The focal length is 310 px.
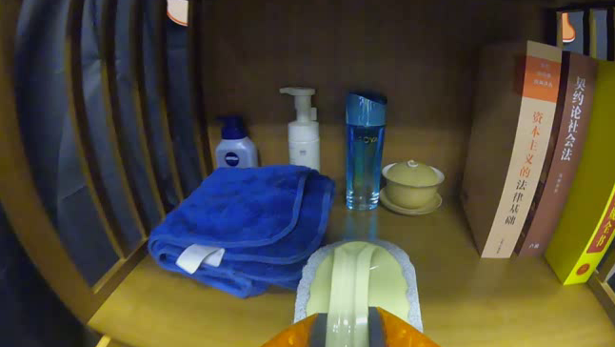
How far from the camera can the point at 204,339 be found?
0.738 feet

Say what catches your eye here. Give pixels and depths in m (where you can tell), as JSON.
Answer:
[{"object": "small blue-capped bottle", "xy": [236, 144], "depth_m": 0.451}, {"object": "white pump bottle", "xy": [302, 130], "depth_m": 0.426}, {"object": "blue glass bottle", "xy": [366, 150]}, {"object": "folded blue towel", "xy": [245, 227], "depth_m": 0.294}, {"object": "wooden countertop", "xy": [486, 315], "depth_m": 0.226}, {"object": "small lidded cup", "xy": [412, 185], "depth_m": 0.377}]

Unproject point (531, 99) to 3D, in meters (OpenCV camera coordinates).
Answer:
(0.205, -0.084, 0.229)

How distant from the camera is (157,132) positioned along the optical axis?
0.374 m

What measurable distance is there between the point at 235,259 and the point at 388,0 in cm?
41.9

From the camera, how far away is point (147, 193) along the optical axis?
0.359m

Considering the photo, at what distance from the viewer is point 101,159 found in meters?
0.277

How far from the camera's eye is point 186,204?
0.339 meters

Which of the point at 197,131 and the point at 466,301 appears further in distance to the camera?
the point at 197,131

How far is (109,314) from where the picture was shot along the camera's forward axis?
241mm

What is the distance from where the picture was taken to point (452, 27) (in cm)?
35.9

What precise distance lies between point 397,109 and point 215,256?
1.077 ft

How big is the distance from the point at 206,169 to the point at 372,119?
0.947 ft

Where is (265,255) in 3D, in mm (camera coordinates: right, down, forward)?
(-40, 85, 274)

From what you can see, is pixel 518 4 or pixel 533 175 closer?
pixel 533 175

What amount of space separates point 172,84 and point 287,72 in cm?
16.7

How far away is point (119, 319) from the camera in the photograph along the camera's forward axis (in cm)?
23.7

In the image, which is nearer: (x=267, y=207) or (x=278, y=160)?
(x=267, y=207)
